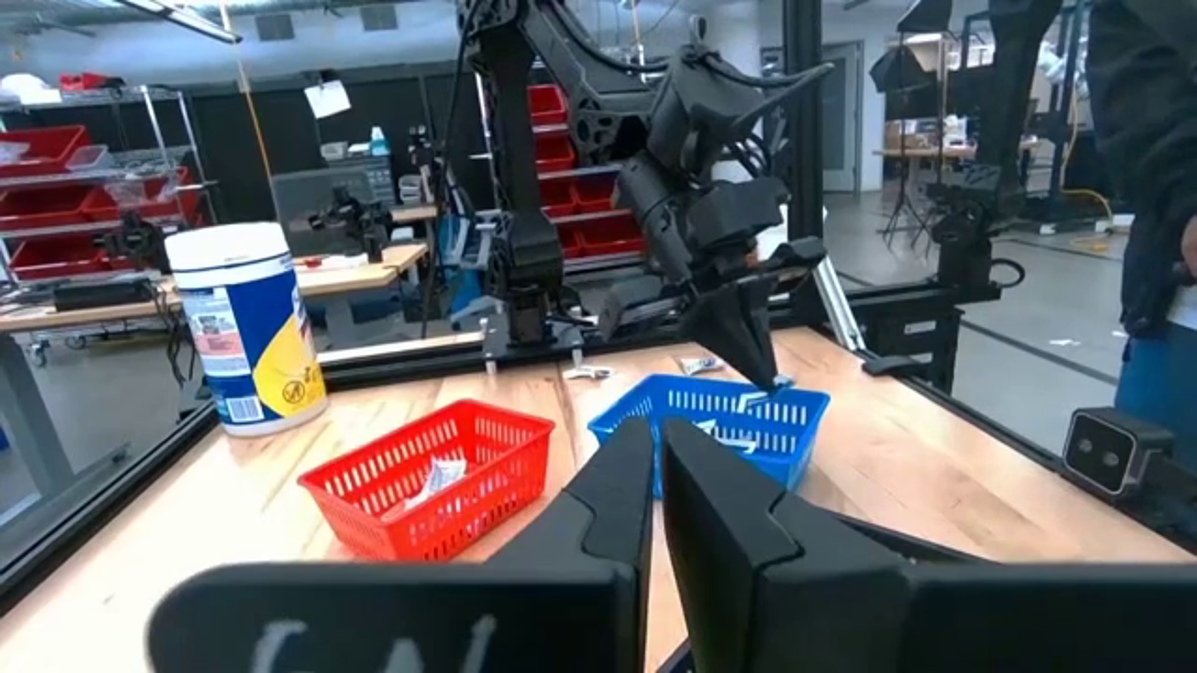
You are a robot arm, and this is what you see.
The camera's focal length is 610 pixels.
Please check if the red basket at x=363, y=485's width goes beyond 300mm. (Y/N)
N
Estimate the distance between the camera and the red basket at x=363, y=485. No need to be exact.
440mm
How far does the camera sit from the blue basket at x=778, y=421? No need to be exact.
472mm
